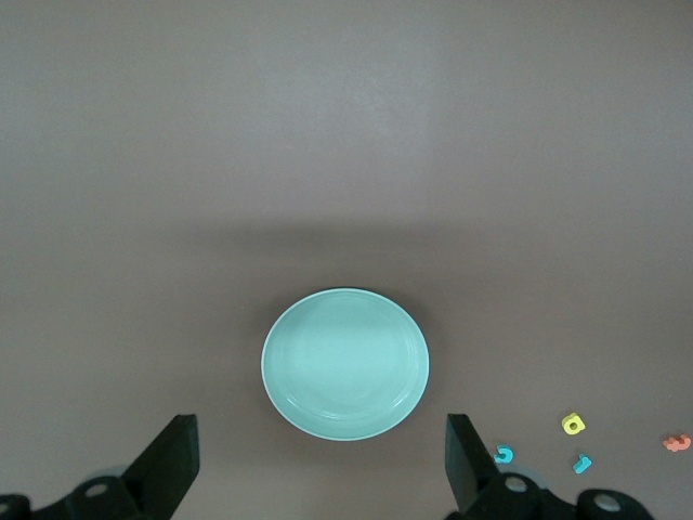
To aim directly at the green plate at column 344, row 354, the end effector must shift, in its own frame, down.
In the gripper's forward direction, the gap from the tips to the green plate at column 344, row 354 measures 0.34m.
